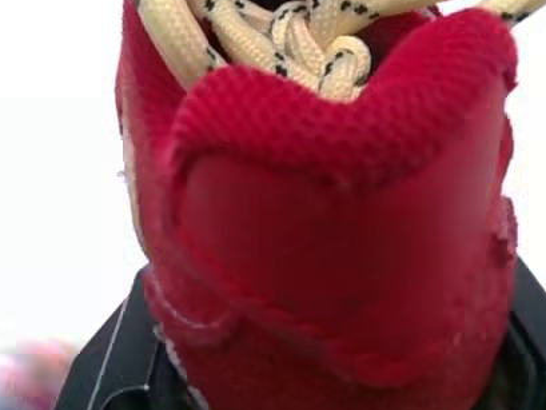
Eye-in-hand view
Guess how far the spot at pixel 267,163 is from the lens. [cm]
5.6
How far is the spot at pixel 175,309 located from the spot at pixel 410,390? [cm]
3.0
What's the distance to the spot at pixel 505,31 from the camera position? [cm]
6.0
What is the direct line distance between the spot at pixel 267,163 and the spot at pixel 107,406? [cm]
3.5
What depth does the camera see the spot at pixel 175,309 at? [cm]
6.2
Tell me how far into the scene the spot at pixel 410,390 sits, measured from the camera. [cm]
6.0
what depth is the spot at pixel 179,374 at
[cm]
6.8
